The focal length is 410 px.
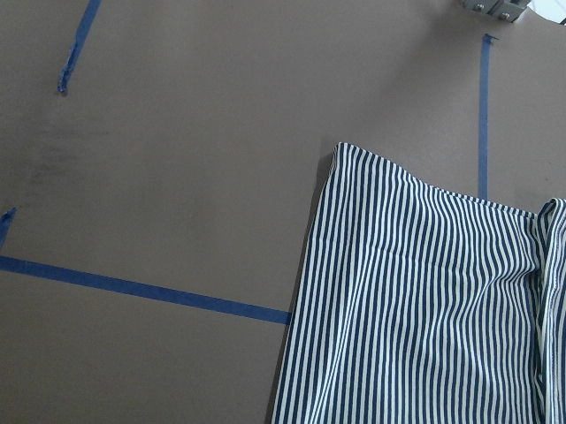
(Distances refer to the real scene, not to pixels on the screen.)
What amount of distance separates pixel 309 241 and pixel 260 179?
6.9cm

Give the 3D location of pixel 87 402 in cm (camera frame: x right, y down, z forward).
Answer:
(-13.6, 13.1, 28.6)

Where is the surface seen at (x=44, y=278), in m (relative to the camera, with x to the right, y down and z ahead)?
(-0.177, 0.048, 0.304)

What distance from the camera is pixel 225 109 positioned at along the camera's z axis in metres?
0.373

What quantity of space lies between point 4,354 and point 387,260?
0.979ft

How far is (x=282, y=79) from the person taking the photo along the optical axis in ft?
1.291

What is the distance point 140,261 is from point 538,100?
17.35 inches

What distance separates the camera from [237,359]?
0.312 m

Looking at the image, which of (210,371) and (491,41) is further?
(491,41)

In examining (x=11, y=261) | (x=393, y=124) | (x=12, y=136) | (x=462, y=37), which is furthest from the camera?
(x=462, y=37)

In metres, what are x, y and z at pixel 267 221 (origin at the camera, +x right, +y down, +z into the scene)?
(-0.013, 0.006, 0.349)

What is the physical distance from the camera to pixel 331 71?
0.407m

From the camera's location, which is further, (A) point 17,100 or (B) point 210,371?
(A) point 17,100

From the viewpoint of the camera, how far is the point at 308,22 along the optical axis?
16.52 inches

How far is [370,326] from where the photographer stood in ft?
1.103

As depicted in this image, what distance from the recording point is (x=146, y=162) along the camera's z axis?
0.344 meters

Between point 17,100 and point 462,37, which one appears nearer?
point 17,100

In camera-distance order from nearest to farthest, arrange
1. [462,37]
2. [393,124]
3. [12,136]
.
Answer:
[12,136], [393,124], [462,37]

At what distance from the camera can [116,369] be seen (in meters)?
0.295

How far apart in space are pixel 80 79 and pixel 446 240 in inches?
13.84

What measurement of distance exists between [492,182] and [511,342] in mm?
152

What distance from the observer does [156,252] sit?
1.065ft

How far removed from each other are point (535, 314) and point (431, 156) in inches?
6.77
